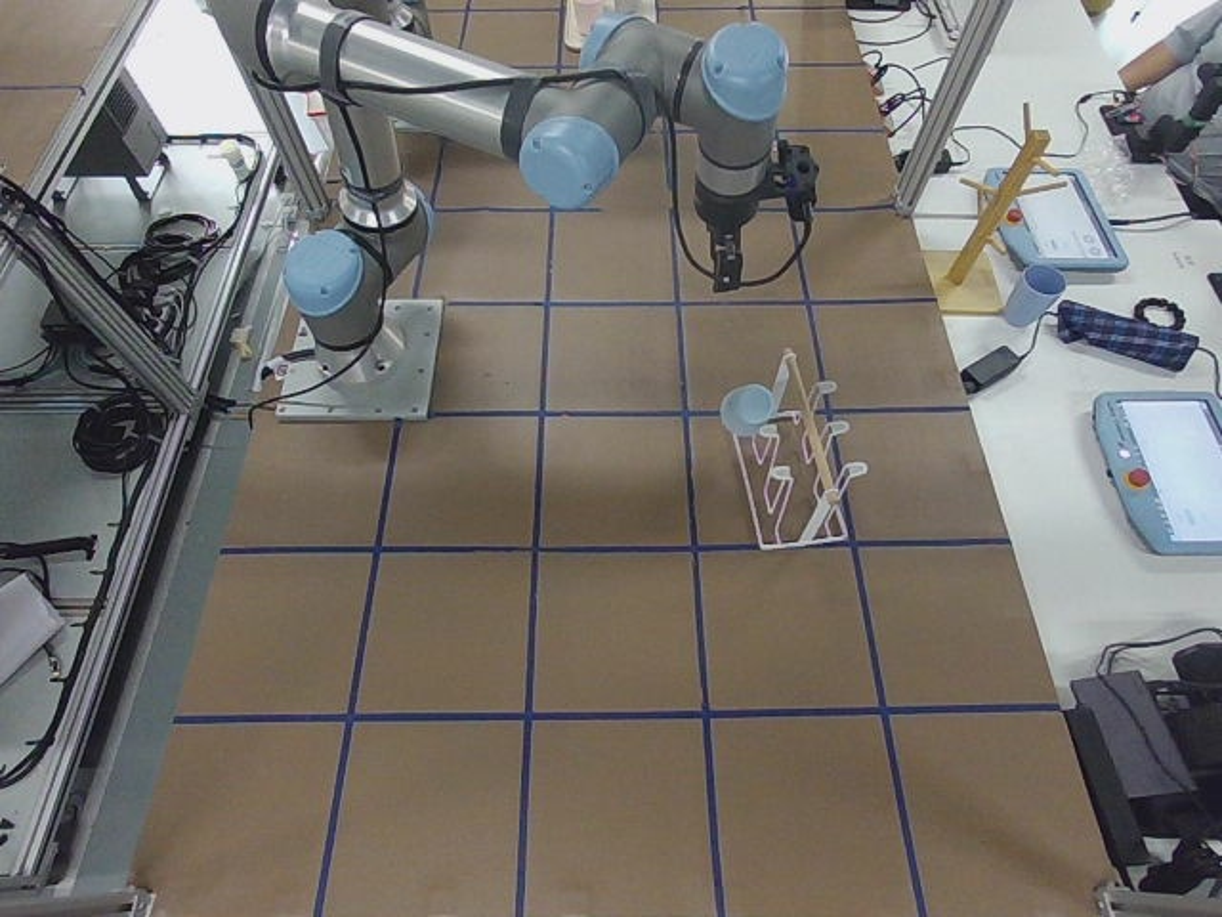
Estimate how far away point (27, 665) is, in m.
1.593
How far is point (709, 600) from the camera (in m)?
1.021
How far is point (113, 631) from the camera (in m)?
1.675
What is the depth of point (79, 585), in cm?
171.2
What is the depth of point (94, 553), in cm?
177.0
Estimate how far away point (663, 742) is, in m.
0.930
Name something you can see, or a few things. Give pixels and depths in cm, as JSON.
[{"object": "blue plaid cloth case", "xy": [1133, 339], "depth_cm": 130.3}, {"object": "black power adapter", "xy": [999, 362], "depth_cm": 129.5}, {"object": "white wire cup rack", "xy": [795, 488], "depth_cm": 111.1}, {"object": "blue cup on desk", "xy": [1037, 287], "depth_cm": 129.5}, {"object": "black bead bracelet", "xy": [1142, 304], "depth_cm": 138.2}, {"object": "aluminium frame post", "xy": [957, 92], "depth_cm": 118.2}]
